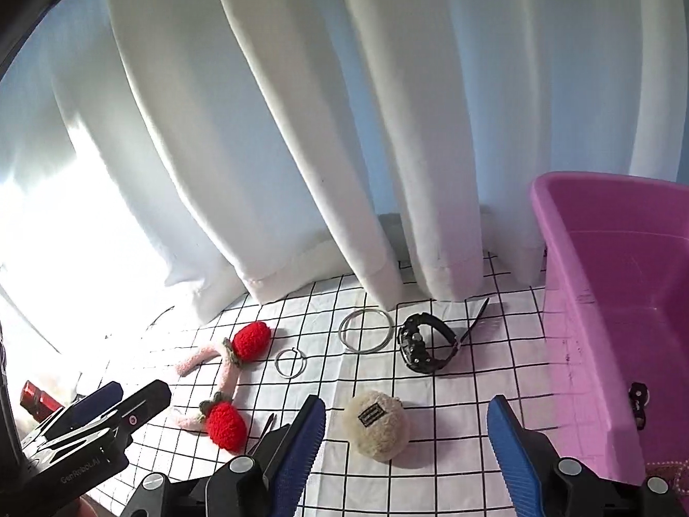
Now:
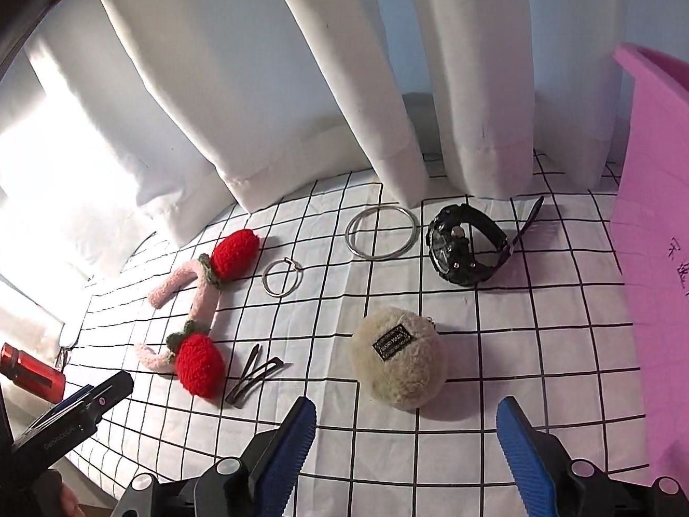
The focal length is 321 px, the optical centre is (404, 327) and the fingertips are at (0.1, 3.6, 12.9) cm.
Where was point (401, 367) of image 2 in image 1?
[377, 431]
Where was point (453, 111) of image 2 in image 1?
[416, 239]
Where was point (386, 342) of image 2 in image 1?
[367, 415]
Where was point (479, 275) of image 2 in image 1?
[434, 366]
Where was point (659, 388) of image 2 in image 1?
[572, 443]
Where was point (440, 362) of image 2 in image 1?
[404, 428]
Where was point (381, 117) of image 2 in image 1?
[363, 247]
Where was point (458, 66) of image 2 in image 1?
[417, 207]
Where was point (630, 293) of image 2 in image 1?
[553, 369]
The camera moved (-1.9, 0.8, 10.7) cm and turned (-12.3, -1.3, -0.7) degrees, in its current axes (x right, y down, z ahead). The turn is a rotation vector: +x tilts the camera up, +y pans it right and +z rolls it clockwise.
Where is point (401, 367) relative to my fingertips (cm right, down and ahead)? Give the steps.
In image 1: (377, 431)
Lens distortion: too large to triangulate
Depth ≈ 20.7 cm
Right of the camera = (x - centre x) × depth / focal length = (401 - 404) × 20.7 / 321 = -0.2 cm
Down from the camera = (y - centre y) × depth / focal length = (367 - 327) × 20.7 / 321 = 2.6 cm
Offset = (right, down, depth) - fingertips = (-0.2, 2.6, 20.7) - (0.1, 3.6, 12.9) = (-0.3, -1.0, 7.8) cm
Between the fingers? no
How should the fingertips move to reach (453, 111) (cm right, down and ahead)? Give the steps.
In image 1: (416, 239)
Lens distortion: too large to triangulate
Depth ≈ 22.8 cm
Right of the camera ≈ 4.2 cm
Down from the camera ≈ -18.6 cm
Offset = (right, down, depth) - fingertips = (4.2, -18.6, 22.8) - (0.1, 3.6, 12.9) = (4.1, -22.2, 9.9) cm
Between the fingers? no
